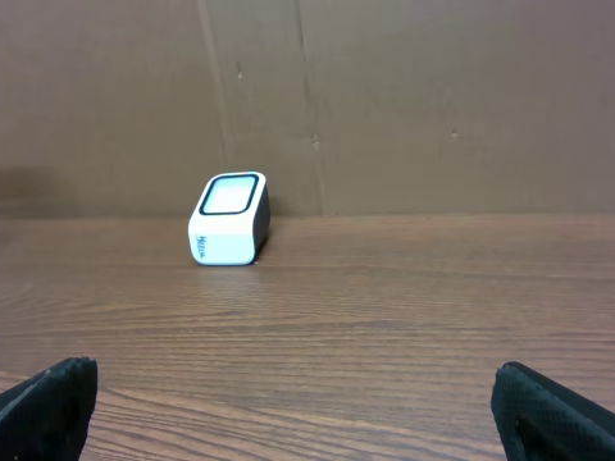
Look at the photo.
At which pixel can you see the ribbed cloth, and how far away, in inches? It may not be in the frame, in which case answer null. null
Looking at this photo, what's the depth of the brown cardboard wall at pixel (468, 104)? It may not be in the frame, in which case answer null. 21.0 in
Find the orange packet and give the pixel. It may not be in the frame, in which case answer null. null
